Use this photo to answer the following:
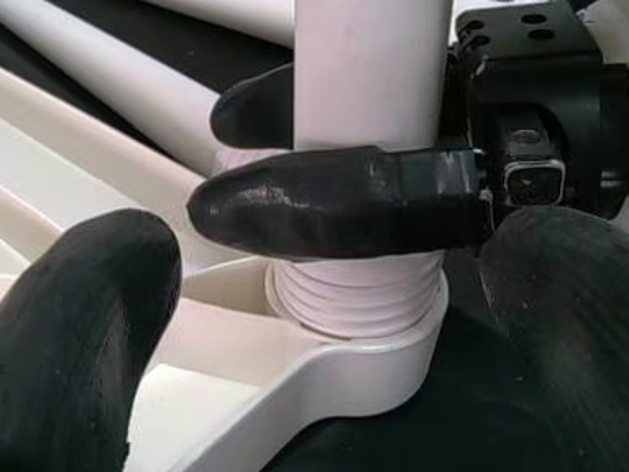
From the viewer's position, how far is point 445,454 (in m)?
0.198

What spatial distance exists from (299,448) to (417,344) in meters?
0.046

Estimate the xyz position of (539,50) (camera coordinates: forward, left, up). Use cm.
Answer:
(14.1, -4.7, 3.9)

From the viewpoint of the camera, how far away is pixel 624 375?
71 millimetres

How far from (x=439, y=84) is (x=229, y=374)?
0.095 m

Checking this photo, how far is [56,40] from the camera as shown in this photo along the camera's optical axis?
13.67 inches

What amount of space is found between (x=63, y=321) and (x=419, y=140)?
0.327ft

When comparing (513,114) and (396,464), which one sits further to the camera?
(396,464)

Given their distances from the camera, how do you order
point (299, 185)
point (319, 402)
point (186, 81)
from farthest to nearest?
point (186, 81)
point (319, 402)
point (299, 185)

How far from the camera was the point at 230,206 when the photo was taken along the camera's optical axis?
5.62 inches

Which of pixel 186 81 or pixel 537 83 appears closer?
pixel 537 83

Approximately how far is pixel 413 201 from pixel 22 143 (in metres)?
0.213

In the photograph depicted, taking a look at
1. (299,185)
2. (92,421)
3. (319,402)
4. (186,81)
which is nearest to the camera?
(92,421)

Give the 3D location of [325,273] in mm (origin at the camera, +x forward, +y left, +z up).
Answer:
(167, -3, -9)

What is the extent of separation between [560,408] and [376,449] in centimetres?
12.3

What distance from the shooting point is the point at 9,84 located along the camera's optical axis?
11.56 inches

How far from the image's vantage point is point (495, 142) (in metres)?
0.140

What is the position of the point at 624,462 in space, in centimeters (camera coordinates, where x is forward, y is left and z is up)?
(7.0, -3.1, -2.3)

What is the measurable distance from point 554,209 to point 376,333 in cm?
9.0

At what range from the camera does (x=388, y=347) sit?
0.179 meters

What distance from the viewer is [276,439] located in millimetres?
182

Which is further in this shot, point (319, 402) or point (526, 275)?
point (319, 402)

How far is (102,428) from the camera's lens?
0.069 meters
